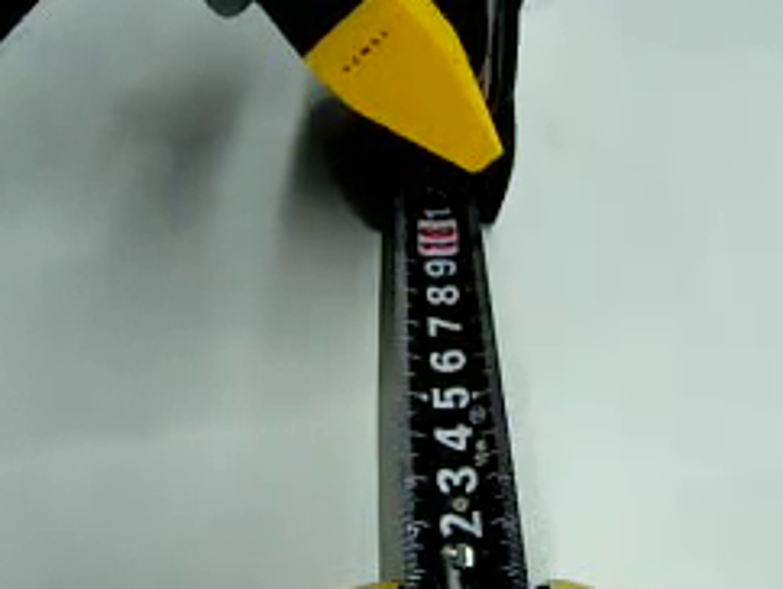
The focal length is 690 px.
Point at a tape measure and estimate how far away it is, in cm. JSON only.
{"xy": [454, 548], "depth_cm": 11.6}
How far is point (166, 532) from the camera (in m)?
0.14
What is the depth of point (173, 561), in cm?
13.0
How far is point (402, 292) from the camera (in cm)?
16.0
